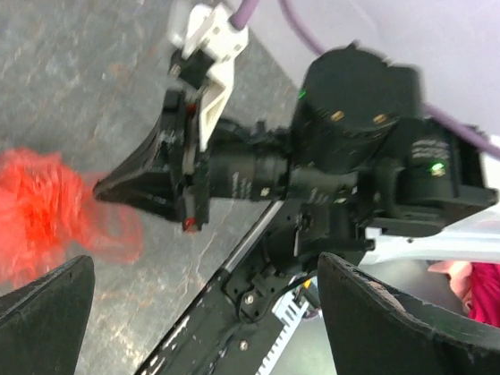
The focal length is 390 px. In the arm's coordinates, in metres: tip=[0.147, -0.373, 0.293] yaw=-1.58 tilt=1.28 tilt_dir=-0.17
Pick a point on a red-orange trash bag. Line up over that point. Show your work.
Red-orange trash bag: pixel (30, 209)
Where the gripper would land: (68, 323)
Error right in the picture: about -0.053 m
Error up in the picture: about 0.085 m
Picture right, in the arm's axes = (cos(yaw), sin(yaw)) = (cos(-1.58), sin(-1.58)) = (-0.009, -1.000)
Picture up, in the arm's axes = (-sin(yaw), cos(yaw)) = (1.000, -0.009)
Move = error right * picture right + error up * picture up = -0.053 * (-0.009, -1.000) + 0.085 * (1.000, -0.009) = (0.085, 0.052) m
Goal = tip + move = (0.147, -0.373) + (0.085, 0.052) = (0.232, -0.321) m
Distance to move = sqrt(0.085^2 + 0.052^2) = 0.100 m
Lined up before the move (within 0.02 m)? 0.100 >= 0.02, so no
